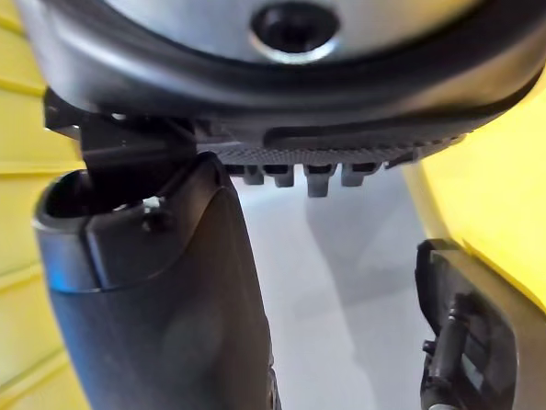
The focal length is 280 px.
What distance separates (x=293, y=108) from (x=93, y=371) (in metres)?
0.07

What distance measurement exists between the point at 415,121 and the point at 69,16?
69mm

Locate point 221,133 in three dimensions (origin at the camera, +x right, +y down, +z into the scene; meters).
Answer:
(-0.012, -0.017, 0.065)

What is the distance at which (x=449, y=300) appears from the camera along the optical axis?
101 mm

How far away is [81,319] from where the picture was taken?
0.06 m

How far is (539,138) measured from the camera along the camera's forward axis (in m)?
0.08

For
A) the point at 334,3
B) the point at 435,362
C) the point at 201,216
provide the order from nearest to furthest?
the point at 334,3
the point at 201,216
the point at 435,362

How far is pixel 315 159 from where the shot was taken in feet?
0.25

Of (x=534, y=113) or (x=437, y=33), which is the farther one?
(x=534, y=113)

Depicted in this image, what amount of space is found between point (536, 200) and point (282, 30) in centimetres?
9.6

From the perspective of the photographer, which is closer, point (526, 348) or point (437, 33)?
point (437, 33)

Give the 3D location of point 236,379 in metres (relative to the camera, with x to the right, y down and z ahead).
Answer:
(-0.009, 0.045, 0.071)

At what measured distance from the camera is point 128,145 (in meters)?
0.06

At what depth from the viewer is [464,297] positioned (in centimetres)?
9.3

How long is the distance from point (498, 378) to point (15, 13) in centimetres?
24.5

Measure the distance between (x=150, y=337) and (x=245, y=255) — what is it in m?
0.03

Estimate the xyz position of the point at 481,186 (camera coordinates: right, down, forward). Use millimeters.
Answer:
(77, -7, 103)

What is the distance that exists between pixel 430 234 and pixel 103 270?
119 millimetres

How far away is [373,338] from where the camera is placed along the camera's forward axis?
182 millimetres

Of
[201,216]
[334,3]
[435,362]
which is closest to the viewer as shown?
[334,3]

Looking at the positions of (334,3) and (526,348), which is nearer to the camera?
(334,3)

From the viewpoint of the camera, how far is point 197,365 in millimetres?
61

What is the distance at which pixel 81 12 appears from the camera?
1.88 inches
